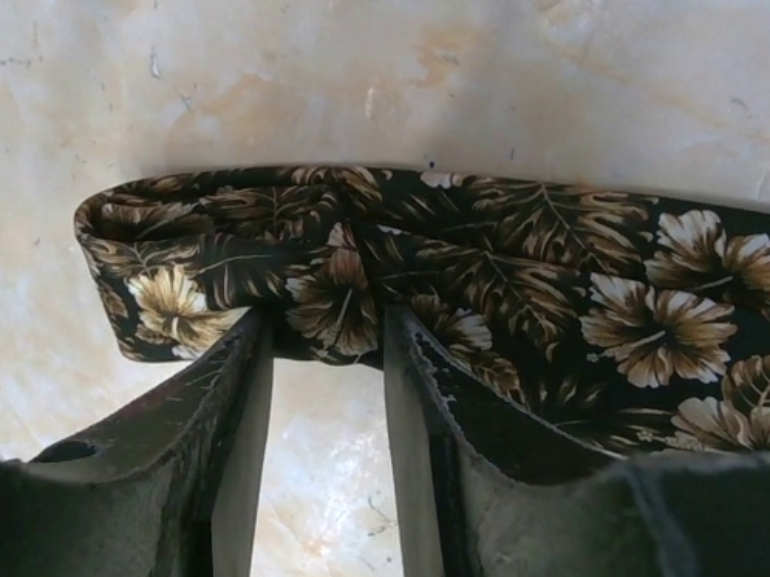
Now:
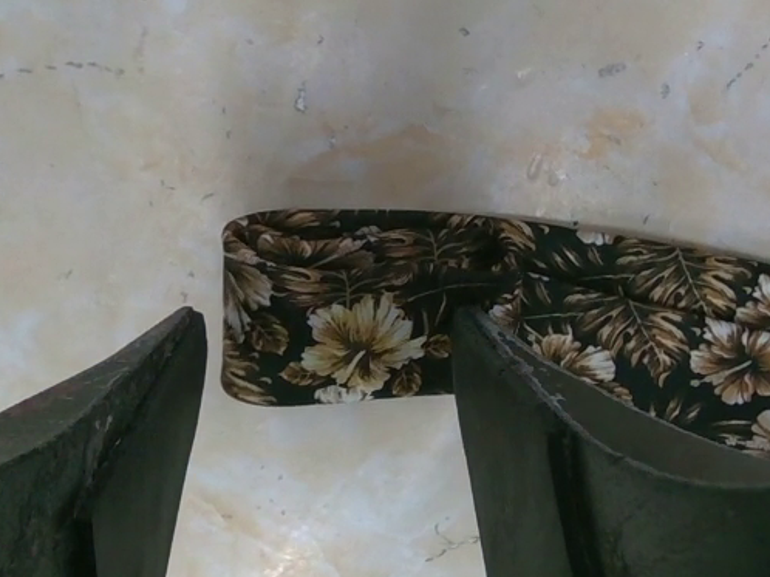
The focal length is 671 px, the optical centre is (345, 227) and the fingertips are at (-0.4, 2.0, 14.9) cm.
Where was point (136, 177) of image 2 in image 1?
[60, 154]
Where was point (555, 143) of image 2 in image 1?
[388, 73]
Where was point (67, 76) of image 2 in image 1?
out of view
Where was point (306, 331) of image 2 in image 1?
[132, 299]
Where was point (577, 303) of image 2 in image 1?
[430, 260]
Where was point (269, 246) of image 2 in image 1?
[110, 215]
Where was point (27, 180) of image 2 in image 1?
out of view
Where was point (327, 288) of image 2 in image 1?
[125, 260]
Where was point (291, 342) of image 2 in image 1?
[127, 307]
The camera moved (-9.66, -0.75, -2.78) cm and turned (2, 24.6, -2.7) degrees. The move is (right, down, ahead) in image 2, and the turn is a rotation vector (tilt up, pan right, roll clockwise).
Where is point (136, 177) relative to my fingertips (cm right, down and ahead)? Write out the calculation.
Match in image 1: (60, 154)
Lens distortion: small
With the camera's turn undone = (60, 154) rotated by (-2, -24.6, 2.7) degrees = (-382, 129)
Disparity in x = -382 - 136 = -518 px
Pixels from centre = -382 - 345 = -727 px
Depth = (focal length * move right - pixels from centre * move ahead) / disparity = (671 * (-9.66) - (-727) * (-2.78)) / (-518) = (-6481.86 - 2021.06) / (-518) = -8502.92 / (-518) = 16.4 cm
Right of the camera = (x - centre x) * depth / focal length = (136 - 345) * 16.4 / 671 = -5.1 cm
Down from the camera = (y - centre y) * depth / focal length = (177 - 227) * 16.4 / 671 = -1.2 cm
Offset = (right, down, depth) - fingertips = (-5.1, -1.2, 16.4) - (-0.4, 2.0, 14.9) = (-4.7, -3.2, 1.5) cm
Between the fingers? no
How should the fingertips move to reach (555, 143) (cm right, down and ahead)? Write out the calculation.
Match in image 1: (388, 73)
Lens distortion: small
With the camera's turn undone = (388, 73) rotated by (-2, -24.6, 2.7) degrees = (97, 84)
Disparity in x = 97 - 555 = -458 px
Pixels from centre = 97 - 345 = -248 px
Depth = (focal length * move right - pixels from centre * move ahead) / disparity = (671 * (-9.66) - (-248) * (-2.78)) / (-458) = (-6481.86 - 689.44) / (-458) = -7171.3 / (-458) = 15.7 cm
Right of the camera = (x - centre x) * depth / focal length = (555 - 345) * 15.7 / 671 = 4.9 cm
Down from the camera = (y - centre y) * depth / focal length = (143 - 227) * 15.7 / 671 = -2.0 cm
Offset = (right, down, depth) - fingertips = (4.9, -2.0, 15.7) - (-0.4, 2.0, 14.9) = (5.3, -4.0, 0.8) cm
Between the fingers? no
